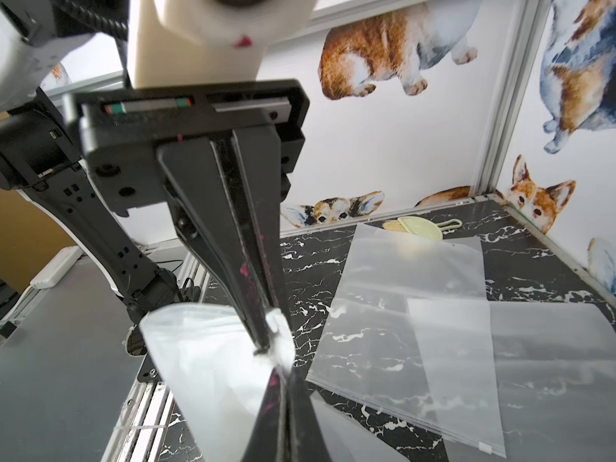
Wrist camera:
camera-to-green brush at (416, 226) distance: 63 centimetres
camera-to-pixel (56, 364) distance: 50 centimetres
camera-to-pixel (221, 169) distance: 10 centimetres
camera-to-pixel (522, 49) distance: 53 centimetres
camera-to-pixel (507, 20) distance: 52 centimetres
